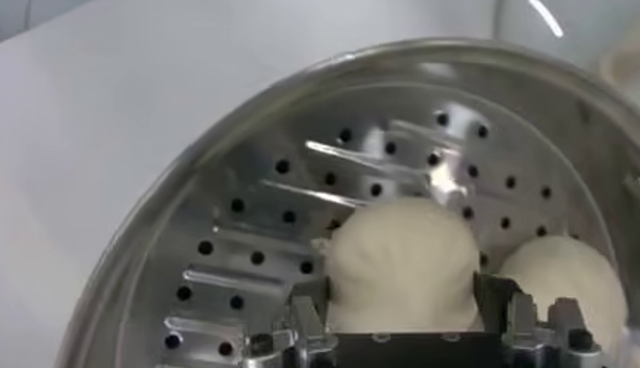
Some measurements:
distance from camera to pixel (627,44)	17 inches
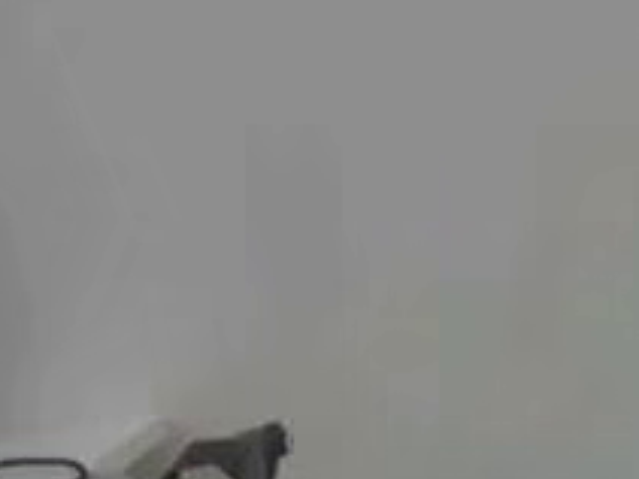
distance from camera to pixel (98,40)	29 inches
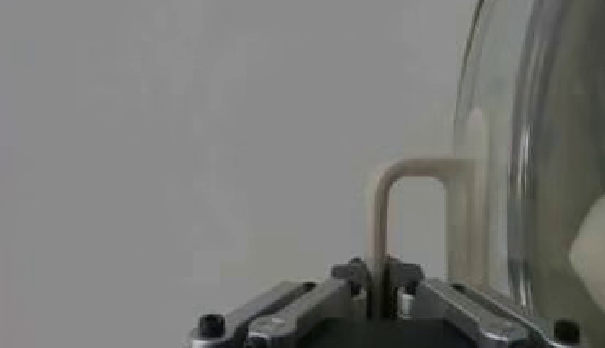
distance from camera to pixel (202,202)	21 inches
